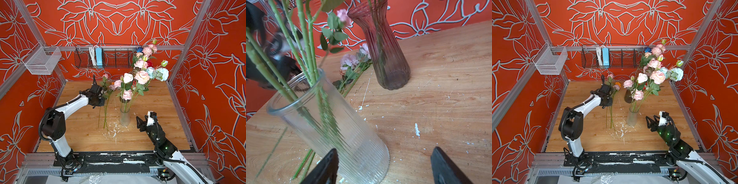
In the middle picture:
Prompt: Would the dark ribbed vase near (385, 56) remain out ahead of the end effector after it moves 100 millimeters forward? True or false?
Response: True

Prompt: How far do I need to slide sideways to line up with the dark ribbed vase near (385, 56)? Measure in millimeters. Just the number. Use signs: + is right.
Response: +3

